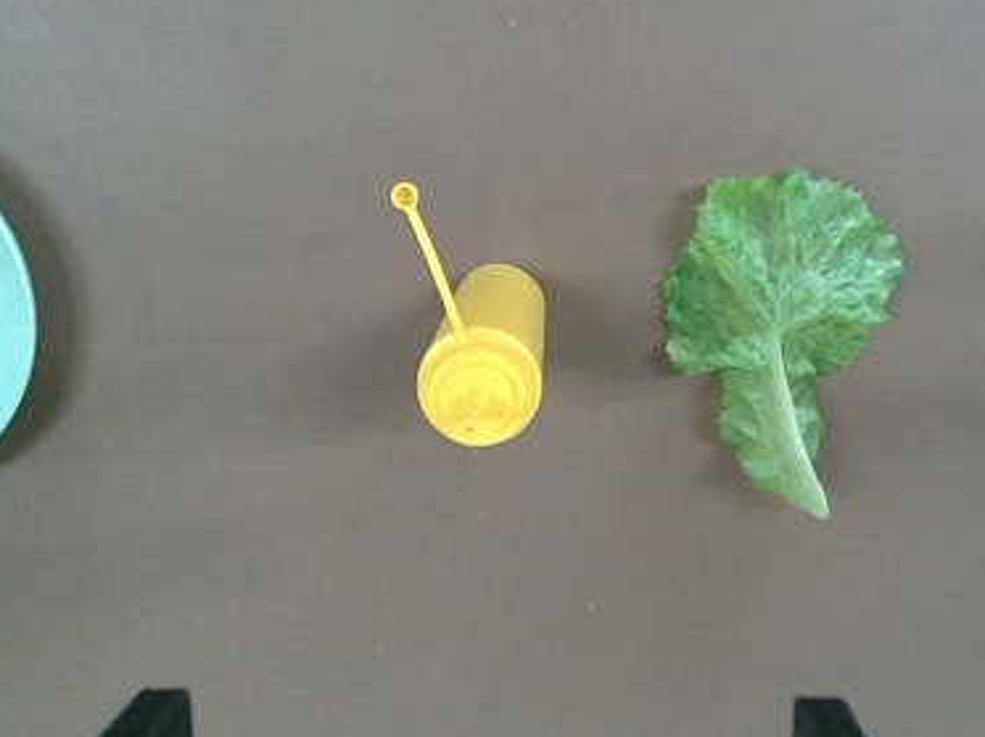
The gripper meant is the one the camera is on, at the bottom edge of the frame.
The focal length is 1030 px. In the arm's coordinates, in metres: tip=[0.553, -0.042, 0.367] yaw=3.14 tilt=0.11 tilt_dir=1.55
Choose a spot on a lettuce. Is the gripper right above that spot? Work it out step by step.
Lettuce: at (782, 315)
Going straight down, the gripper lands at: (534, 374)
Error right in the picture ≈ 0.120 m
Error up in the picture ≈ -0.003 m
Picture right, in the arm's axes = (cos(yaw), sin(yaw)) = (cos(3.14), sin(3.14)) = (-1.000, 0.002)
Picture up, in the arm's axes = (-sin(yaw), cos(yaw)) = (-0.002, -1.000)
Move = error right × picture right + error up × picture up = 0.120 × (-1.000, 0.002) + (-0.003) × (-0.002, -1.000) = (-0.120, 0.003) m
Goal = tip + move = (0.553, -0.042) + (-0.120, 0.003) = (0.433, -0.039) m
Distance to move = √((-0.120)² + 0.003²) = 0.120 m
Lined up (within 0.02 m)? 0.120 ≥ 0.02, so no
